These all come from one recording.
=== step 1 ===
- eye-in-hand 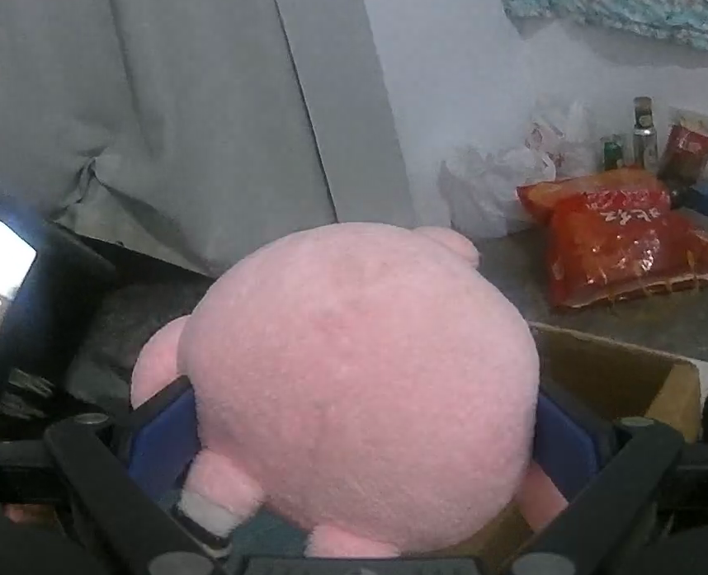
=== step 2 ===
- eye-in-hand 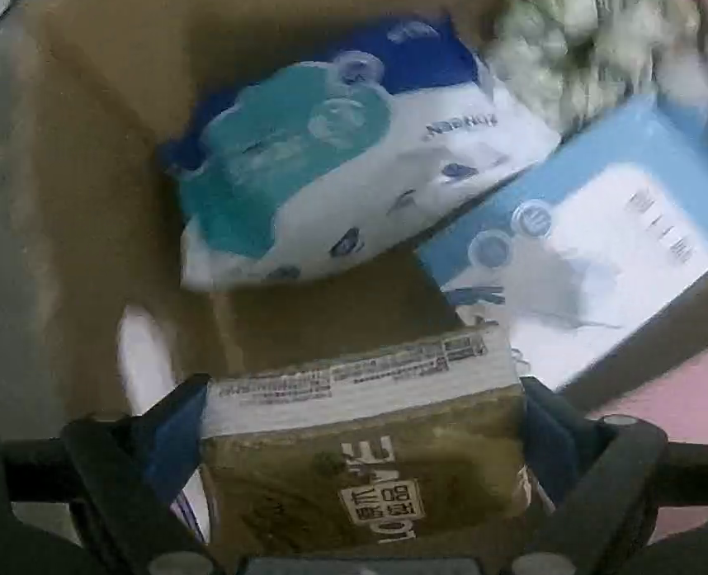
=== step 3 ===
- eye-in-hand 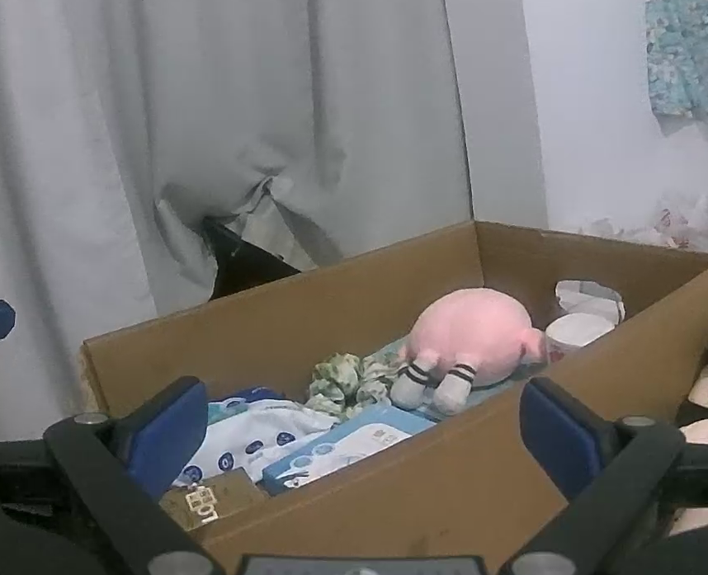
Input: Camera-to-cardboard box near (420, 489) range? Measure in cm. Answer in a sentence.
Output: From where the picture was taken, the cardboard box near (420, 489) is about 25.0 centimeters away.
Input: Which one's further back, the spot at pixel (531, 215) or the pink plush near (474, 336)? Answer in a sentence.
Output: Of the two, the spot at pixel (531, 215) and the pink plush near (474, 336), the farther is the spot at pixel (531, 215).
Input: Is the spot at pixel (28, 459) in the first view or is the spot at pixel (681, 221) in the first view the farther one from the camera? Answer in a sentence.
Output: Comparing the spot at pixel (681, 221) in the first view and the spot at pixel (28, 459) in the first view, the more distant object is the spot at pixel (681, 221) in the first view.
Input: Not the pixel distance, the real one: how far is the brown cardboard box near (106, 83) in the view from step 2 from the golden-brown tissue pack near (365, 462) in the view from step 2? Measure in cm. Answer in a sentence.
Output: The brown cardboard box near (106, 83) in the view from step 2 and the golden-brown tissue pack near (365, 462) in the view from step 2 are 19.4 centimeters apart.
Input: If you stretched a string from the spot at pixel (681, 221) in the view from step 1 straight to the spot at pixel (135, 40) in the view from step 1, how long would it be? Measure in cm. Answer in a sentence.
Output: Going straight from the spot at pixel (681, 221) in the view from step 1 to the spot at pixel (135, 40) in the view from step 1 covers 118.3 centimeters.
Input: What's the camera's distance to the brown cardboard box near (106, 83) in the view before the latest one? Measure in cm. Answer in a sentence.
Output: Seen from the camera, the brown cardboard box near (106, 83) in the view before the latest one lies at a depth of 23.1 centimeters.
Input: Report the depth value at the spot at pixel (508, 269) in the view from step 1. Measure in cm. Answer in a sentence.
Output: The camera's distance to the spot at pixel (508, 269) in the view from step 1 comes out to 126.7 centimeters.
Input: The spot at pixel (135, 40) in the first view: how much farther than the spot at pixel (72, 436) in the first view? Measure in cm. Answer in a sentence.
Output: The front-to-back separation from the spot at pixel (72, 436) in the first view back to the spot at pixel (135, 40) in the first view is 111.2 centimeters.
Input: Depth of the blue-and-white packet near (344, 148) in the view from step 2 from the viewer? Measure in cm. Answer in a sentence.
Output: The z-distance from the camera to the blue-and-white packet near (344, 148) in the view from step 2 is 23.3 centimeters.
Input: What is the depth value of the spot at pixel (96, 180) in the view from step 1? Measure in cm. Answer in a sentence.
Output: The z-distance from the camera to the spot at pixel (96, 180) in the view from step 1 is 134.6 centimeters.
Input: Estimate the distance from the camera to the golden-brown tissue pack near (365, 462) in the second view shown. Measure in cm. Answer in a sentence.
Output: The distance between the lens and the golden-brown tissue pack near (365, 462) in the second view shown is 11.6 centimeters.
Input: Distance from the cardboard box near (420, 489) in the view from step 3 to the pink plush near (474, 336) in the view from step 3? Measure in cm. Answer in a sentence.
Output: The straight-line distance between the pink plush near (474, 336) in the view from step 3 and the cardboard box near (420, 489) in the view from step 3 is 22.3 centimeters.
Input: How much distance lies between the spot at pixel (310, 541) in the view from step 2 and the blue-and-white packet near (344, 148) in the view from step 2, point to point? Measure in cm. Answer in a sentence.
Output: The direct distance between the spot at pixel (310, 541) in the view from step 2 and the blue-and-white packet near (344, 148) in the view from step 2 works out to 15.2 centimeters.
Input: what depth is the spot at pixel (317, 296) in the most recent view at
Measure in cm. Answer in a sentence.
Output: The spot at pixel (317, 296) in the most recent view is at a depth of 51.1 centimeters.
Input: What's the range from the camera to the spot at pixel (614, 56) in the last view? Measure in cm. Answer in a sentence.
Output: The camera sees the spot at pixel (614, 56) in the last view at a depth of 151.0 centimeters.
